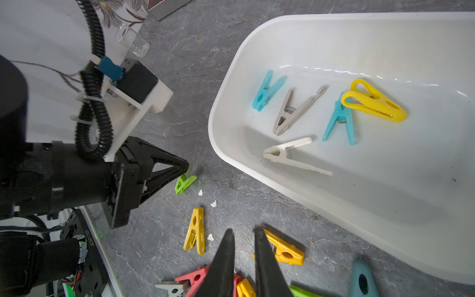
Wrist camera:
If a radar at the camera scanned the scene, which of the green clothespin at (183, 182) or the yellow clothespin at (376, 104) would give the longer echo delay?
The green clothespin.
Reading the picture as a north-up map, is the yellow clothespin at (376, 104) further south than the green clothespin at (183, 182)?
No.
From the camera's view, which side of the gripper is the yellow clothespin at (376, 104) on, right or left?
Right.
